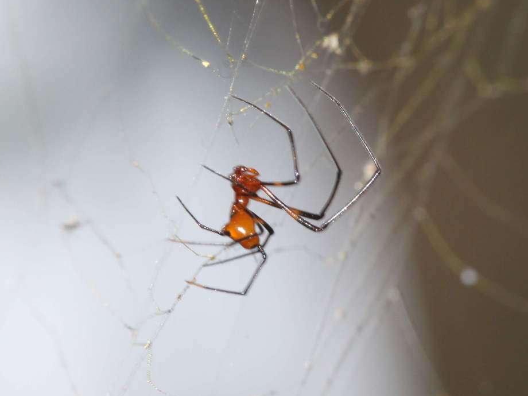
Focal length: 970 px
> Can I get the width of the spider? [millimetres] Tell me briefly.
The width of the spider is 8 mm.
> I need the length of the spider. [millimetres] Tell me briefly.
Measured along its longest side, the spider is about 11 mm.
